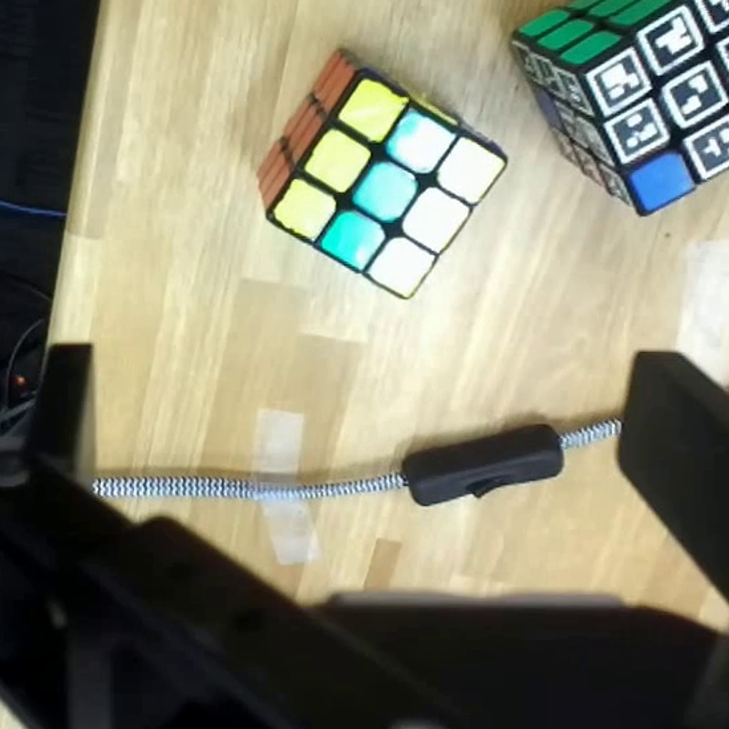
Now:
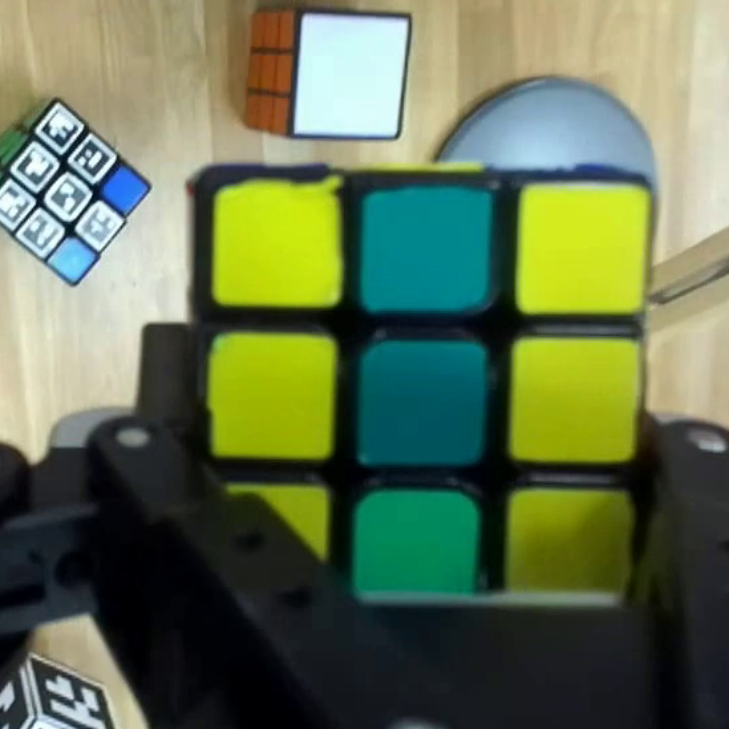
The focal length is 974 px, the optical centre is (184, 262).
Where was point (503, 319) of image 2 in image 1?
moved
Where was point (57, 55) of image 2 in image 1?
out of view
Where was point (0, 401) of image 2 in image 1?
[440, 324]
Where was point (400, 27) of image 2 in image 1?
out of view
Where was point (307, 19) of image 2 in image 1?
out of view
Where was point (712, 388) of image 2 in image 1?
out of view
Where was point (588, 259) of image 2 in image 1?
out of view
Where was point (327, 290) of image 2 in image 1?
out of view
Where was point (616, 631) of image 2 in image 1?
on the gripper
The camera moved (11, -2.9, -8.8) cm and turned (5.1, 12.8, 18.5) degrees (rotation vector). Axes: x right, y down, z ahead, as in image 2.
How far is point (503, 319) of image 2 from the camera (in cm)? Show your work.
In image 1: it moved, so can't triangulate
Depth ≈ 12.3 cm
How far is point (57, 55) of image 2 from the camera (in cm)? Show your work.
In image 1: out of view, so can't triangulate
Depth ≈ 44.0 cm
